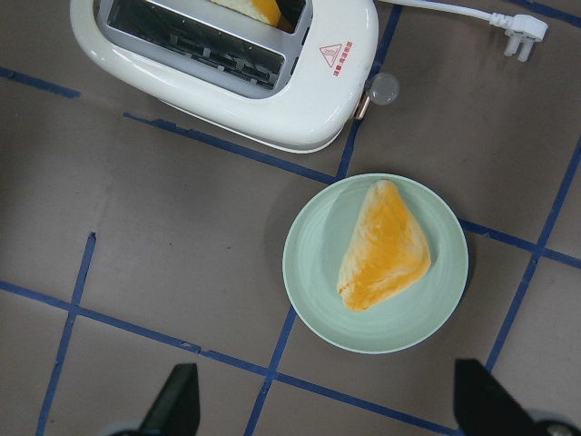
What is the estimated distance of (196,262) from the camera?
0.484m

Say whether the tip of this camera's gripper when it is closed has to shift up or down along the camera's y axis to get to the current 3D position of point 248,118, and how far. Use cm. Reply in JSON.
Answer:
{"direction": "up", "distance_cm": 13.2}

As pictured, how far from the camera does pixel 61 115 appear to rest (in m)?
0.468

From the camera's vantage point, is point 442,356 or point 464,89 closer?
point 464,89

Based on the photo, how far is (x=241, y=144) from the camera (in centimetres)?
46.6

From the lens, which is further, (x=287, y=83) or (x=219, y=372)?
(x=219, y=372)

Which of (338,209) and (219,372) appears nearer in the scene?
(338,209)

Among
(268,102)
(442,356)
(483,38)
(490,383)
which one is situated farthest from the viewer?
(442,356)

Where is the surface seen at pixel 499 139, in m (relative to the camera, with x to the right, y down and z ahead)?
(0.222, -0.082, 0.456)

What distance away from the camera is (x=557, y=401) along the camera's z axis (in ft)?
1.611

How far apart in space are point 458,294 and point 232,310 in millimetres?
256

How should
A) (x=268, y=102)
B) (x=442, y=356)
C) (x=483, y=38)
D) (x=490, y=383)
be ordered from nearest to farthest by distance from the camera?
1. (x=490, y=383)
2. (x=268, y=102)
3. (x=483, y=38)
4. (x=442, y=356)

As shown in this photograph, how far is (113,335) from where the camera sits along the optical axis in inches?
19.63

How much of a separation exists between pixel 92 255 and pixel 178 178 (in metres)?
0.138

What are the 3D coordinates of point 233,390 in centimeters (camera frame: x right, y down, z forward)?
(-7.5, 20.9, 50.2)

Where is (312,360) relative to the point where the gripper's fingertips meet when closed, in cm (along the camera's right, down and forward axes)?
(0.9, 11.1, 33.4)

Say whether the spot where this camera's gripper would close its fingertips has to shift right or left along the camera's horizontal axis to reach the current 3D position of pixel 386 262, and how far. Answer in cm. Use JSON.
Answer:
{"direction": "right", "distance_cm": 8.2}

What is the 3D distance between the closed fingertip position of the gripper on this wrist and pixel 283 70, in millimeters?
224

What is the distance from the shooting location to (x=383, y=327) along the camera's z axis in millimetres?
481

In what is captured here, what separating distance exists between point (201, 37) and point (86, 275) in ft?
1.024

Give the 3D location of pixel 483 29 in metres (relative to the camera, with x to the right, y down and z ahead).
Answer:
(0.198, -0.196, 0.442)

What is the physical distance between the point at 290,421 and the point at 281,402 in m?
0.026

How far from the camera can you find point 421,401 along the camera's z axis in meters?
0.496

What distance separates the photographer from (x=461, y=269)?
0.462 m

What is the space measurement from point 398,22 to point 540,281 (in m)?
0.327

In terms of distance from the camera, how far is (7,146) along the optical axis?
0.475 m

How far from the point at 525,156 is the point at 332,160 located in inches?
8.26
